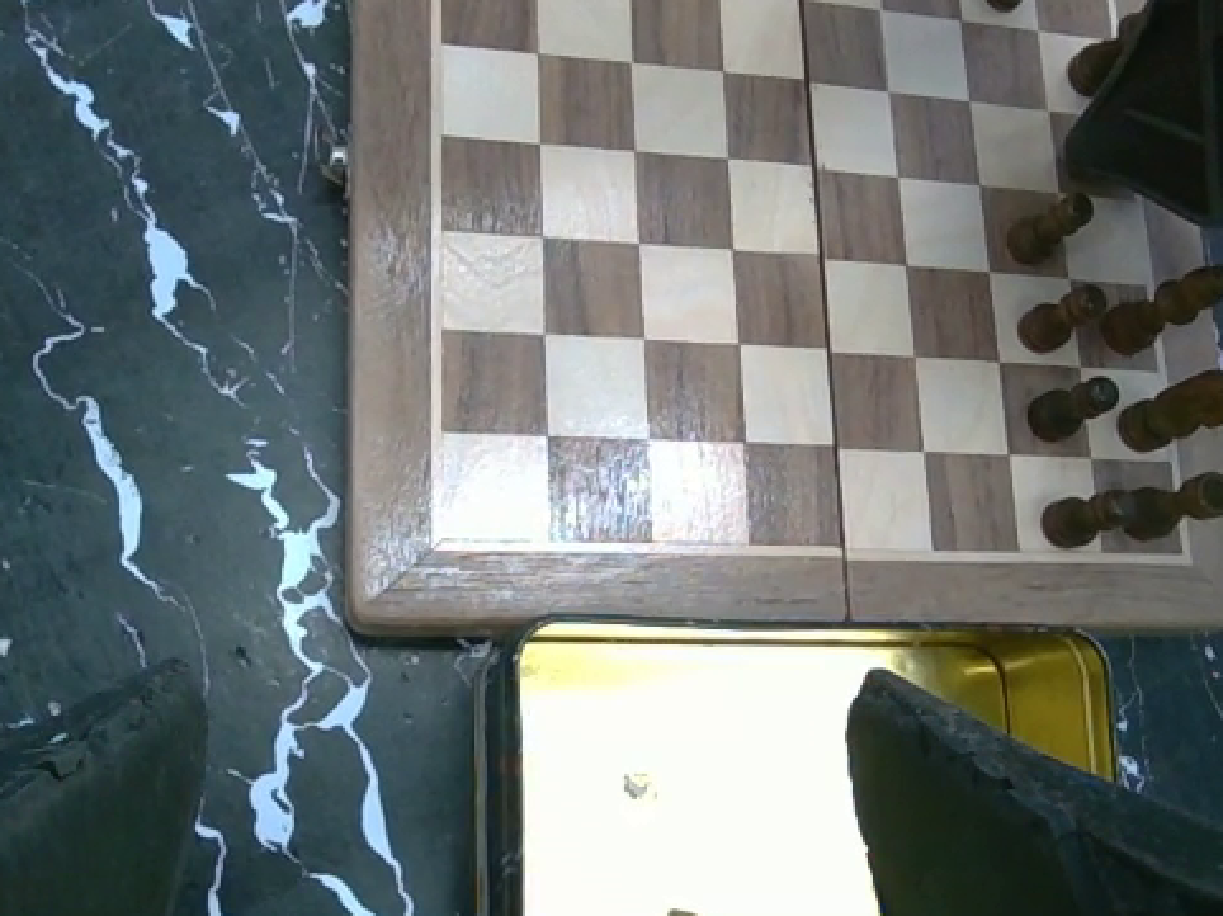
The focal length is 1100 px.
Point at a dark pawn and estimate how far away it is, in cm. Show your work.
Pixel: (1049, 326)
Opposite edges: (1021, 340), (1104, 298)
Size in pixels = √((1104 − 1021)² + (340 − 298)²) = 93 px
True size ≈ 2.7 cm
Depth = focal length × true size / size in pixels = 1100 × 2.7 / 93 = 31.9 cm
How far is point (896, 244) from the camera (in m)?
0.346
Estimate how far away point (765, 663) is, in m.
0.335
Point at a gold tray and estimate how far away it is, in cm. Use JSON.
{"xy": [676, 757], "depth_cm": 32.4}
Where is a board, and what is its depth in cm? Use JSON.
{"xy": [706, 140], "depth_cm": 34.0}
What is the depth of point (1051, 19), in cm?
37.7
